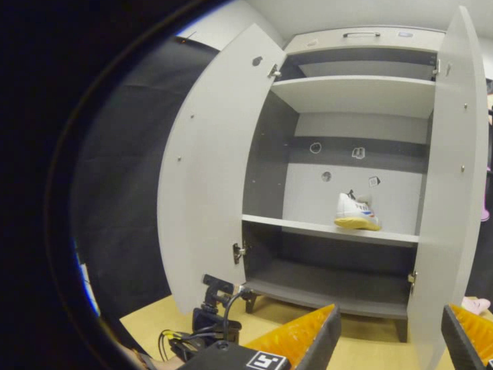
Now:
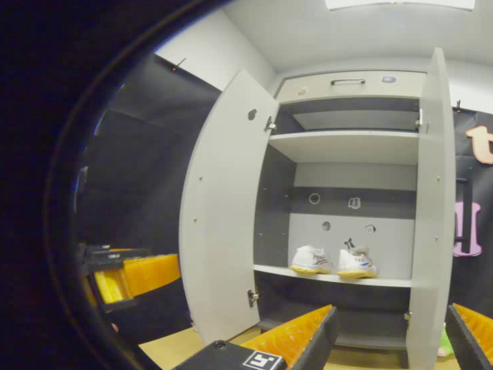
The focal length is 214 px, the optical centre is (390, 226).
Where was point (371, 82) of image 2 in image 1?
[387, 35]
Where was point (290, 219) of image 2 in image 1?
[287, 169]
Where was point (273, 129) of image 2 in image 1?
[277, 77]
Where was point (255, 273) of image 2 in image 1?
[244, 224]
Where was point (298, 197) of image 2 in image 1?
[298, 147]
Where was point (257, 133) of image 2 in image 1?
[260, 79]
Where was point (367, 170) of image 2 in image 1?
[374, 121]
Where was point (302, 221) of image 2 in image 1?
[301, 171]
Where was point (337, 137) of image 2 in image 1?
[346, 82]
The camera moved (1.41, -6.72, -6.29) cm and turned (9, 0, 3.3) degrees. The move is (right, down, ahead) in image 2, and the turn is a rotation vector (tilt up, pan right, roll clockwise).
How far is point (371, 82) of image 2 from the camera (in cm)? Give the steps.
Same point in image 1: (387, 35)
Lens distortion: too large to triangulate
Depth: about 56.6 cm
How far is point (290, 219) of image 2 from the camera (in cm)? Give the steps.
Same point in image 1: (287, 169)
Lens distortion: too large to triangulate
Depth: about 82.6 cm
